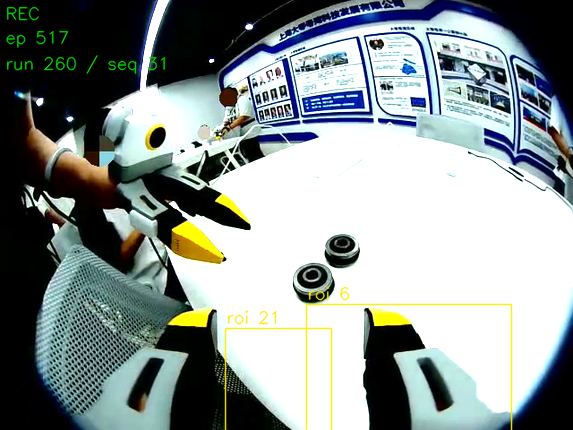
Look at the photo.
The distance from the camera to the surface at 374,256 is 219 millimeters.
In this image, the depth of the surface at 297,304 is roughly 184 millimeters.
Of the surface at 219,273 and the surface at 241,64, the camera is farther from the surface at 241,64.
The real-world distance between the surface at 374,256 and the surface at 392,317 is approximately 153 millimeters.
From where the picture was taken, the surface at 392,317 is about 76 millimeters away.
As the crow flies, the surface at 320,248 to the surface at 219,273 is 143 millimeters.
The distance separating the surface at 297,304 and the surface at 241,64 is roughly 4210 millimeters.
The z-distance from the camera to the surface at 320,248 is 251 millimeters.
